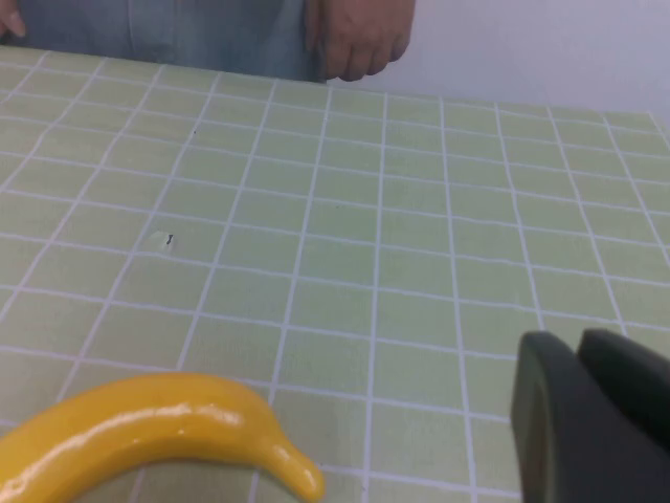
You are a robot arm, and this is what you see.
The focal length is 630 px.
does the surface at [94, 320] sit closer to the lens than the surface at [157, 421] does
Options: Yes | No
No

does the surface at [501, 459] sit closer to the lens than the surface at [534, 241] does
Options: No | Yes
Yes

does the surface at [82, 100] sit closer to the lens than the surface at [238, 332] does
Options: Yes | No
No

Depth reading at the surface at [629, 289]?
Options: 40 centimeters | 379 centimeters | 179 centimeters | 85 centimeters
40 centimeters

